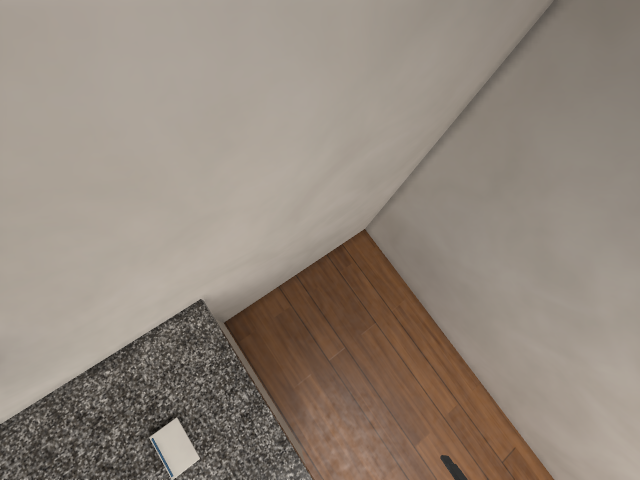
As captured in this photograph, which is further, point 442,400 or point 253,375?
point 442,400

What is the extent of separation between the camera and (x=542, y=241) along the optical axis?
1.137 meters

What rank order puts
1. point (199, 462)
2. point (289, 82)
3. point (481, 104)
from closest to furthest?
1. point (289, 82)
2. point (199, 462)
3. point (481, 104)

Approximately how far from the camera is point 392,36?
1.582ft

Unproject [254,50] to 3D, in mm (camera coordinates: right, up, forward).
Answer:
(-71, 206, 347)

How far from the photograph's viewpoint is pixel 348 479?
1793mm

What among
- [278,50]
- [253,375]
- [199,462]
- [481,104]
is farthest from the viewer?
[253,375]

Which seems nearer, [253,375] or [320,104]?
[320,104]

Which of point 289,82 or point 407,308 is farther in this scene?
point 407,308

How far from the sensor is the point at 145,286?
719 mm

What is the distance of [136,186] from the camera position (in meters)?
0.417

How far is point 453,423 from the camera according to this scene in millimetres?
1966

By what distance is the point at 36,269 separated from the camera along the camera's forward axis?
43.5 centimetres

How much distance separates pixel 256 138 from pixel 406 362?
192.0 centimetres

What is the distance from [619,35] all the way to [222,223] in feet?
3.152

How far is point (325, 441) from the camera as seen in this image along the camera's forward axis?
72.19 inches

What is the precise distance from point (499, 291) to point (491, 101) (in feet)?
2.803

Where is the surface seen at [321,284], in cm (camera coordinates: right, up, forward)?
(1.0, -29.4, 211.0)

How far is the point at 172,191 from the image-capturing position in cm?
47.5

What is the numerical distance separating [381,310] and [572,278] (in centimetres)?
115.6

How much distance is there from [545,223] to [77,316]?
1348 millimetres

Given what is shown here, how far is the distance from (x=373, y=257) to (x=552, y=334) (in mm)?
1106

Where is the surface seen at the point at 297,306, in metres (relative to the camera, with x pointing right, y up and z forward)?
(-0.144, -0.425, 2.043)
